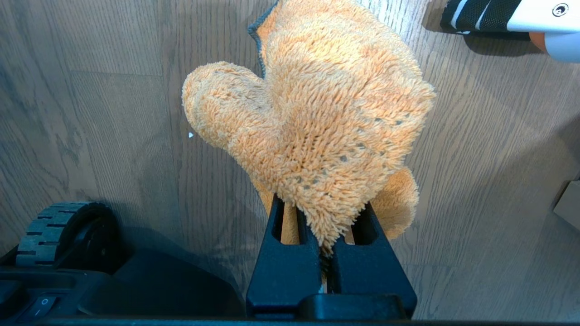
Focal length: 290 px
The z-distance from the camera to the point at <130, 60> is 38.1 cm.
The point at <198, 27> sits 36.0 cm from the camera.
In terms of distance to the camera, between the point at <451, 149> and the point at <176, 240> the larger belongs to the point at <176, 240>.
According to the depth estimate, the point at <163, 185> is 45.9 cm from the camera.
